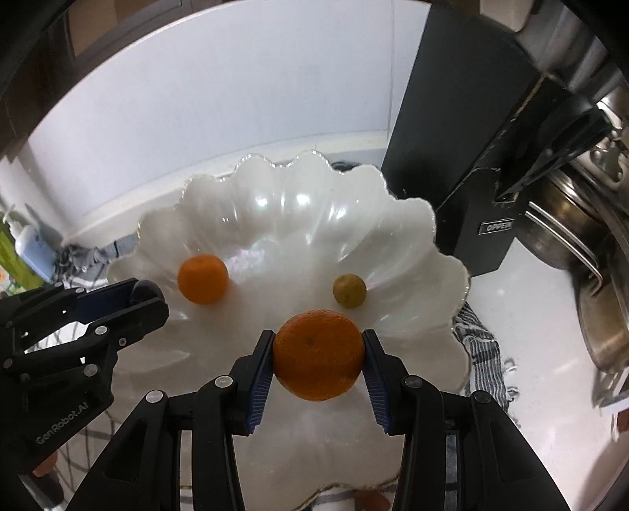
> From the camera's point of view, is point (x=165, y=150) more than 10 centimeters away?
yes
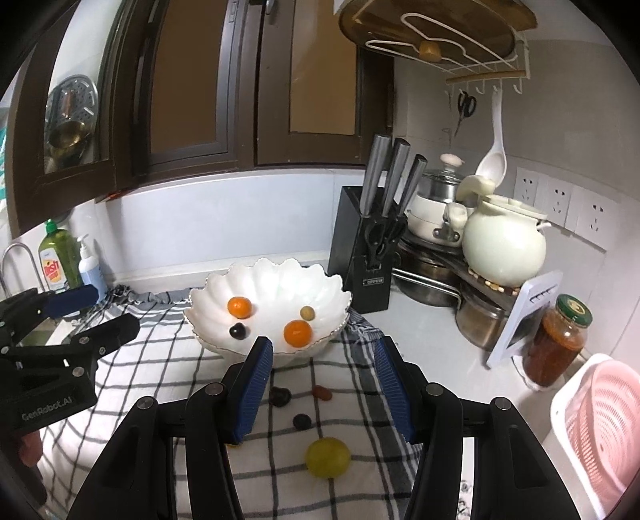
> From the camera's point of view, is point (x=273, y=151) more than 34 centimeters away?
yes
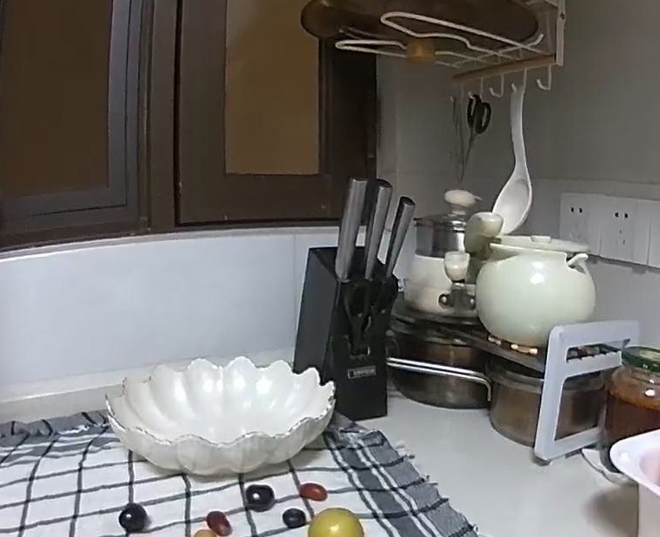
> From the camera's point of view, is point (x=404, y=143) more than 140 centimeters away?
no
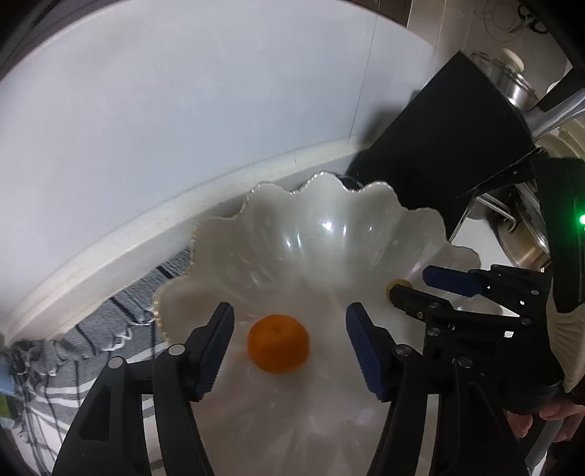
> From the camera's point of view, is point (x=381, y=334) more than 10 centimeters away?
no
